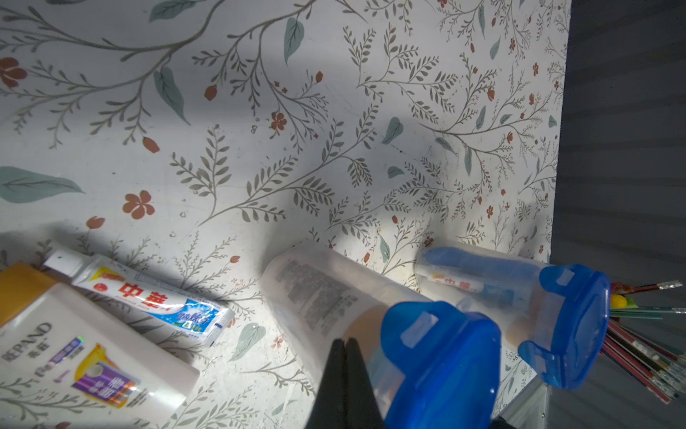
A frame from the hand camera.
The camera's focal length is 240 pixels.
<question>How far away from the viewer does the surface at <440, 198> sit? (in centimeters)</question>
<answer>29.5 centimeters.</answer>
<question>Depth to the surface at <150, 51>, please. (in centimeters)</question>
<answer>14.7 centimeters.</answer>
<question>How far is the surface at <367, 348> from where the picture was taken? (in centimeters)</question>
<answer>9.6 centimeters.</answer>
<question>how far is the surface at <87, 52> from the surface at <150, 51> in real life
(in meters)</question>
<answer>0.030 meters.</answer>
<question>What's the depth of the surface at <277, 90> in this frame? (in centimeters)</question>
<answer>18.6 centimeters.</answer>
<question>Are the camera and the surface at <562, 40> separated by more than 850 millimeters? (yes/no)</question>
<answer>No.</answer>
